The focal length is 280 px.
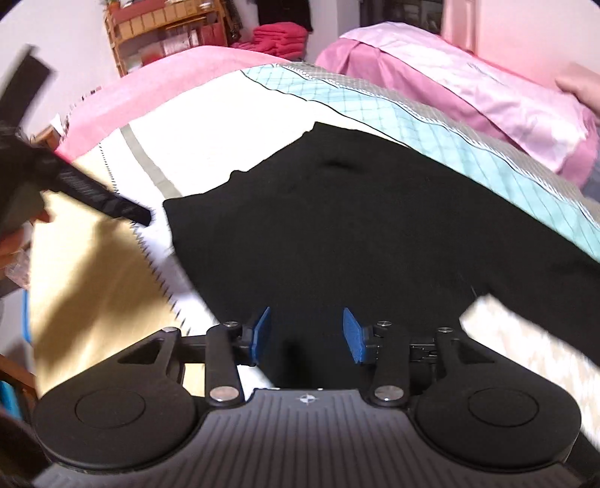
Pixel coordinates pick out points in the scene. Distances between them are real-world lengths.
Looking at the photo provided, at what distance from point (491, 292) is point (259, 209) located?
249 millimetres

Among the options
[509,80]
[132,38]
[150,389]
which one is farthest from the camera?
[132,38]

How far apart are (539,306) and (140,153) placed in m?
0.594

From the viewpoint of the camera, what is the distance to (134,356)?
70mm

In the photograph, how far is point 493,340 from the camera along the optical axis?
0.187 m

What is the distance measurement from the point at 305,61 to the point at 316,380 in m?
2.369

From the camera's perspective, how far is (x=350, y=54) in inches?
35.77

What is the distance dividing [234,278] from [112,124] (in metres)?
0.465

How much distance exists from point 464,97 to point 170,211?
2.817 feet

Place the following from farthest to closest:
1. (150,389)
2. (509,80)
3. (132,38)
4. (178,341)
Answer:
(132,38) > (509,80) > (178,341) > (150,389)

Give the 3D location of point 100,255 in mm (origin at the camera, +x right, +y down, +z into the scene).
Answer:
(-225, 12, 249)

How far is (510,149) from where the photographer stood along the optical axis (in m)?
0.344

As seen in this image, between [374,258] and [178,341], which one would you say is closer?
[178,341]

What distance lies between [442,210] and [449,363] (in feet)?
0.833

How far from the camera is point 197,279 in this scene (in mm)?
236

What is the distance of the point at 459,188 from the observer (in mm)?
301

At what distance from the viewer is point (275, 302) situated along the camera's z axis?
0.724ft

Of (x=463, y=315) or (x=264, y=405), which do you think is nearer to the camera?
(x=264, y=405)

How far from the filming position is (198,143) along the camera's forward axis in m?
0.420

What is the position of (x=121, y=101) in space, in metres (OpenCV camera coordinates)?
(-0.386, -0.301, 0.441)

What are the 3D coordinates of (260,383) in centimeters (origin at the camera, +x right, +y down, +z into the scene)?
(-3.1, 9.7, 17.9)

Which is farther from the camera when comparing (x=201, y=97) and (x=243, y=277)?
(x=201, y=97)

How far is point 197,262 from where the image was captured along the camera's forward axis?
25.0 centimetres
